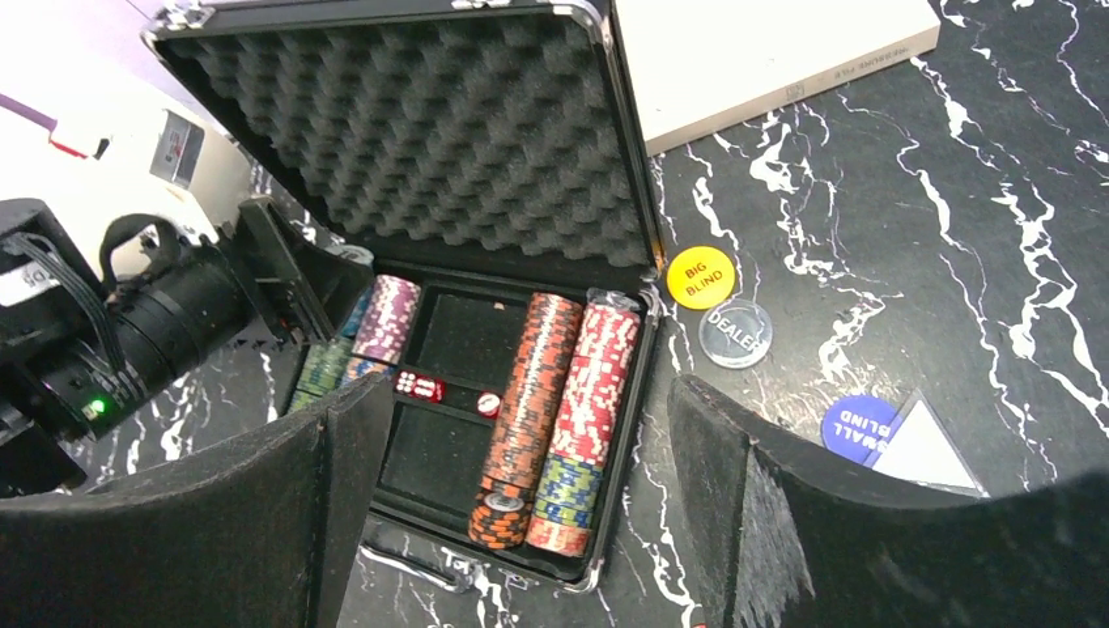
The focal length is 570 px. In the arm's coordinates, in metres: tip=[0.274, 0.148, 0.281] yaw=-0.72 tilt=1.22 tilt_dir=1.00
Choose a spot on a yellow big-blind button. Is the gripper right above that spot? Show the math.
Yellow big-blind button: pixel (702, 267)
Where the gripper would land: (683, 460)
Error right in the image: about 0.025 m
Error up in the image: about 0.139 m
Image right, in the arm's axes = (cos(yaw), sin(yaw)) = (cos(-0.72), sin(-0.72)) = (0.752, -0.659)
Image up, in the arm's axes = (-sin(yaw), cos(yaw)) = (0.659, 0.752)
Move = error right * image right + error up * image up = 0.025 * (0.752, -0.659) + 0.139 * (0.659, 0.752) = (0.110, 0.088) m
Target = tip + move = (0.274, 0.148) + (0.110, 0.088) = (0.384, 0.236) m
Distance to move = sqrt(0.110^2 + 0.088^2) = 0.141 m
Lined up (within 0.02 m)? 0.141 >= 0.02, so no
